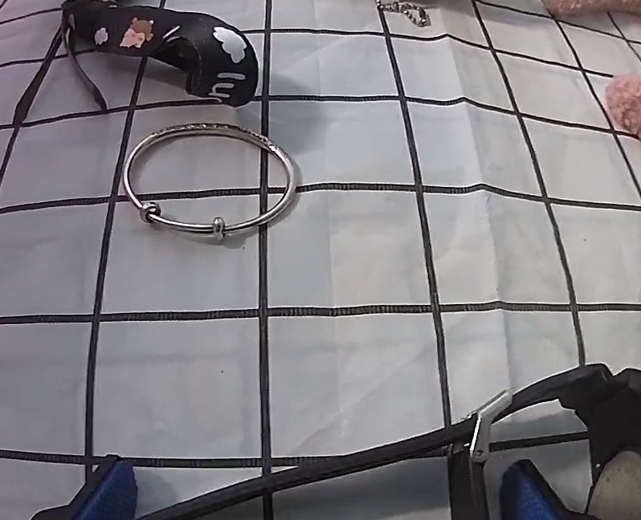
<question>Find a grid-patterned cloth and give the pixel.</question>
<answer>column 319, row 353</answer>
